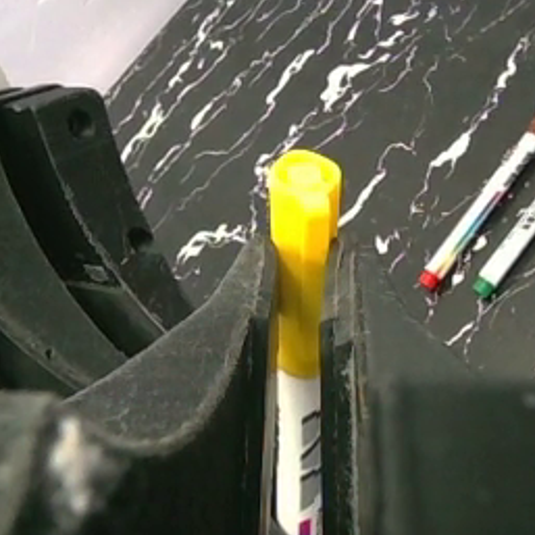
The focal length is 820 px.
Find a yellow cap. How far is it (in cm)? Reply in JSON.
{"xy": [304, 180], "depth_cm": 13.9}
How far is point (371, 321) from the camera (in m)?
0.10
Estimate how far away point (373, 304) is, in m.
0.11
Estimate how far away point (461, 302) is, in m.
0.42
